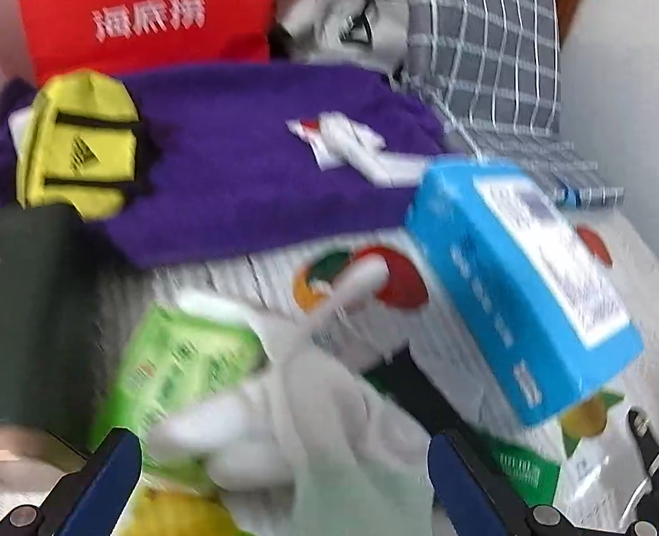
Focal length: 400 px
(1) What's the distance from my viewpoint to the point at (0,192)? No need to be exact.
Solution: 7 in
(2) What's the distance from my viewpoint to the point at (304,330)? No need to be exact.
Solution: 7 in
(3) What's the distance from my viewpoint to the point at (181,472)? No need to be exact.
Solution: 5 in
